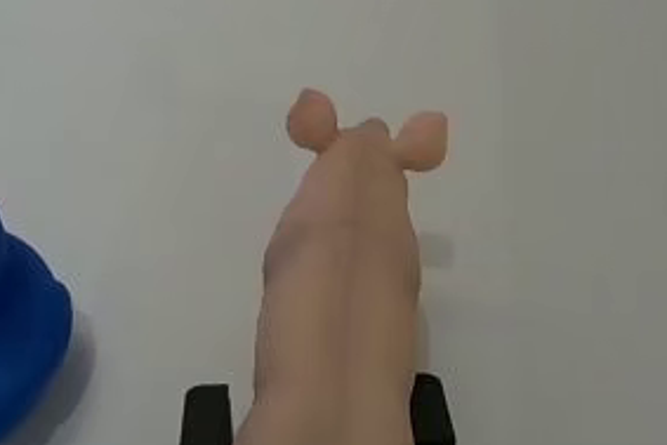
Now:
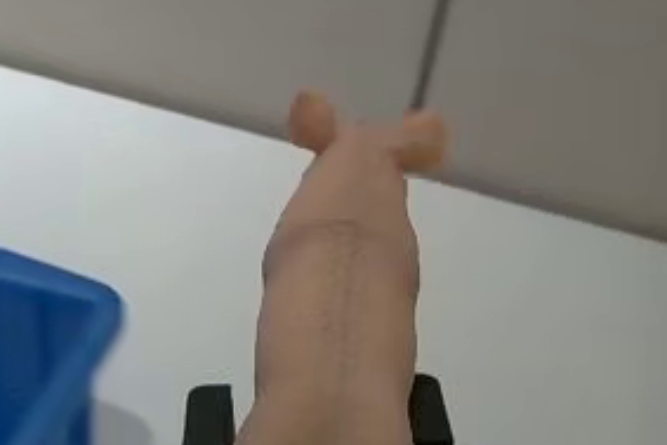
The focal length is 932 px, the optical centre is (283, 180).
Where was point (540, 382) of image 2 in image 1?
out of view
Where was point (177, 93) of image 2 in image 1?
out of view
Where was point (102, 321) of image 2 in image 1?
out of view
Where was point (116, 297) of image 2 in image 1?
out of view
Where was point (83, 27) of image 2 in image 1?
out of view
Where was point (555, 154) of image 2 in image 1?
out of view
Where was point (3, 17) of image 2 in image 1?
out of view
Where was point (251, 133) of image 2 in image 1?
out of view
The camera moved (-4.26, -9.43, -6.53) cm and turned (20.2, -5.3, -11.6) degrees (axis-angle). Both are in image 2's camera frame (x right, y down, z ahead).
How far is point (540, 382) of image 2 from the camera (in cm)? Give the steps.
In image 1: out of view, so can't triangulate
Estimated depth: about 40.6 cm
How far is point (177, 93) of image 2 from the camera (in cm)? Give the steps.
In image 1: out of view, so can't triangulate
Estimated depth: about 54.2 cm
